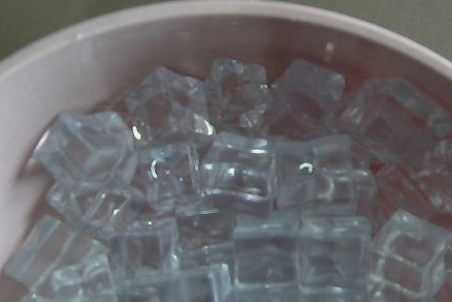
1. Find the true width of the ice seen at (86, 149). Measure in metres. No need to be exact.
about 0.03 m
